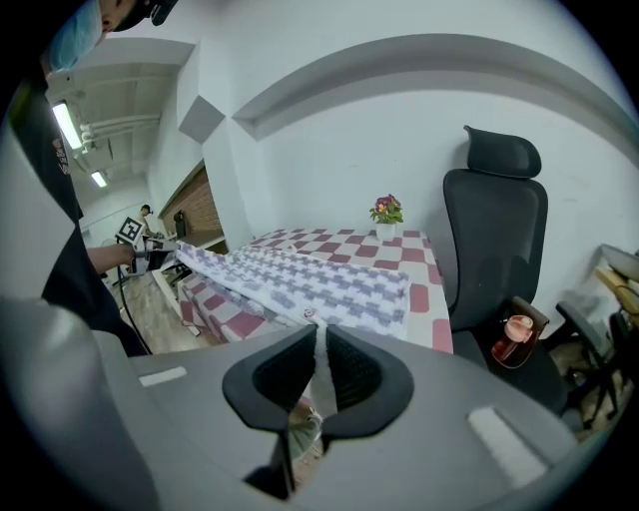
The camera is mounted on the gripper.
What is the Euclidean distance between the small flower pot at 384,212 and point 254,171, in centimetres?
79.9 centimetres
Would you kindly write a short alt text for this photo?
A wide-angle view from above a gripper shows a checkered table with a potted plant, a black office chair and a person in a face mask.
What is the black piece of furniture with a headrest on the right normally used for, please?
It is normally used for sitting on, such as while working at a desk.
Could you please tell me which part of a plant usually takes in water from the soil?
The roots
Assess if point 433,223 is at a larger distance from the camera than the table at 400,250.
yes
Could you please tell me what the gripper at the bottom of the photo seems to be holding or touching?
The gripper seems to be holding the edge of a patterned cloth.
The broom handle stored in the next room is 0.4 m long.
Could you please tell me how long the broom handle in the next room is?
0.4 m
